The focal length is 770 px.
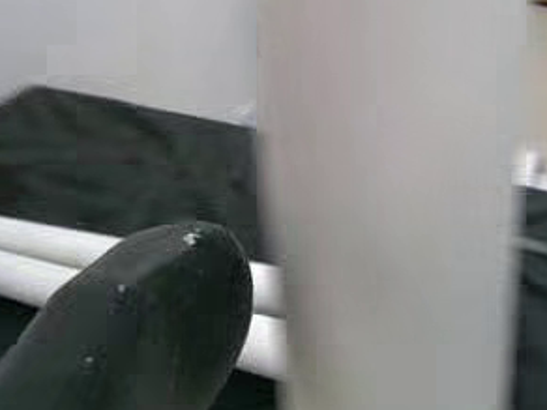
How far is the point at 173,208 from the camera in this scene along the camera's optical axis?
2.186 feet

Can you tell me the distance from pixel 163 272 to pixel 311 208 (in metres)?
0.023

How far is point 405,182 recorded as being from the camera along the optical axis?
0.298 feet

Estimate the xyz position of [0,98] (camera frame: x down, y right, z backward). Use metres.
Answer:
(-0.107, -0.269, -0.810)

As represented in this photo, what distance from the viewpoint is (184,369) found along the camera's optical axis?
0.269 ft

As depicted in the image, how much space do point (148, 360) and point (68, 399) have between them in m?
0.011

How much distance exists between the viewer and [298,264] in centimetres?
10.1

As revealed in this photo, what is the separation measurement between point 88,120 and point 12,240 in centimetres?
27.1

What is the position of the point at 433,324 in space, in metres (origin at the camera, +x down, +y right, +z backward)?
(0.015, 0.021, -0.097)

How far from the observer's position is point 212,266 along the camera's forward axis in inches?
3.53

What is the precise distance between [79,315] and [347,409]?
0.045 m

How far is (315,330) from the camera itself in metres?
0.102

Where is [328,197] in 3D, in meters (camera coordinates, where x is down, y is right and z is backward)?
(-0.001, 0.007, -0.095)

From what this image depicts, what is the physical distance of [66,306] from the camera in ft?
0.249

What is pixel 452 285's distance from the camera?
9.5 centimetres

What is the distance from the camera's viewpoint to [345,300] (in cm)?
9.8

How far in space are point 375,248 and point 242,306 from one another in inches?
0.69
